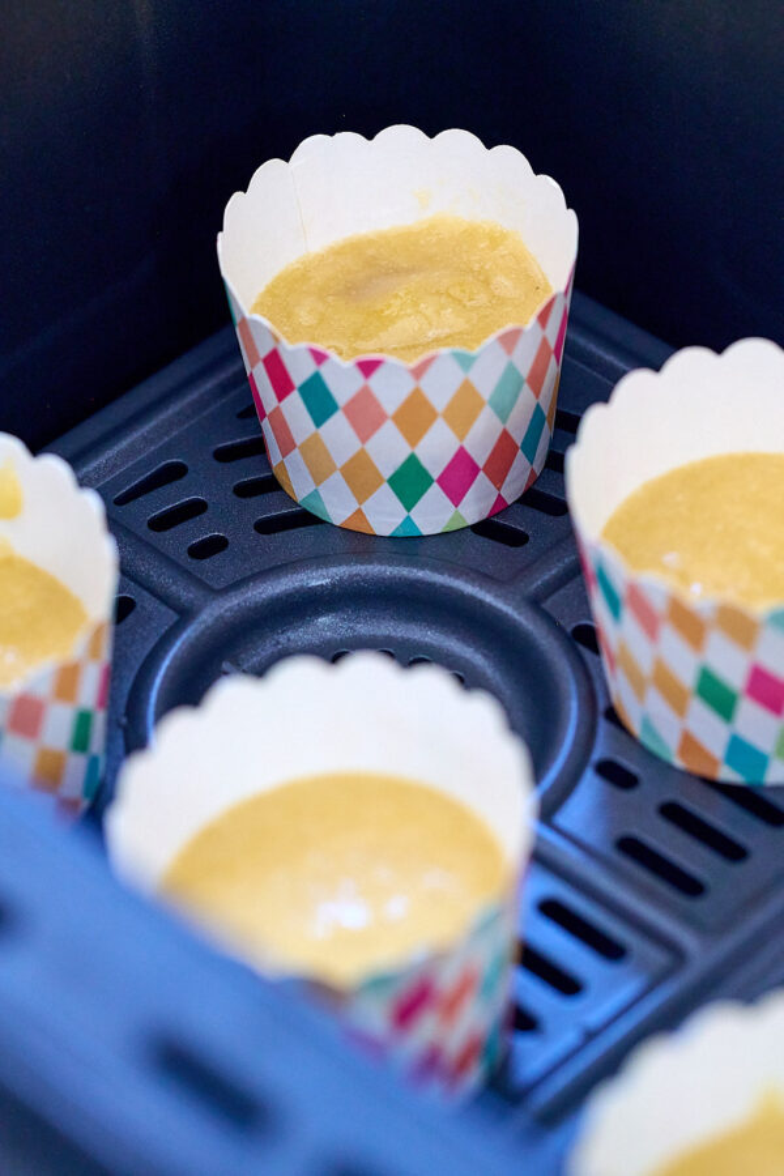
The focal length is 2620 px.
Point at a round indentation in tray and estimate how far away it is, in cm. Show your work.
Position in the image: (393, 630)
Edge pixels: (170, 630), (586, 673)
Span in pixels = √((586 − 170)² + (673 − 630)²) = 418 px
Real span ≈ 7.2 cm
Distance = focal length × real span / span in pixels = 2620 × 7.2 / 418 = 45.1 cm
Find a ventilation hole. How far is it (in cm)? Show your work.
Position in the image: (211, 1086)
Edge pixels: (157, 1049), (265, 1125)
Span in pixels = √((265 − 157)² + (1125 − 1049)²) = 132 px
Real span ≈ 1.6 cm
Distance = focal length × real span / span in pixels = 2620 × 1.6 / 132 = 31.8 cm
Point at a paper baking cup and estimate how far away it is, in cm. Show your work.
Position in the image: (337, 740)
Edge pixels: (224, 681), (506, 1006)
Span in pixels = √((506 − 224)² + (1006 − 681)²) = 430 px
Real span ≈ 6.1 cm
Distance = focal length × real span / span in pixels = 2620 × 6.1 / 430 = 37.2 cm
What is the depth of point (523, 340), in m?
0.434
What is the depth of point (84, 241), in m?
0.475
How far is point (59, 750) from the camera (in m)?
0.396
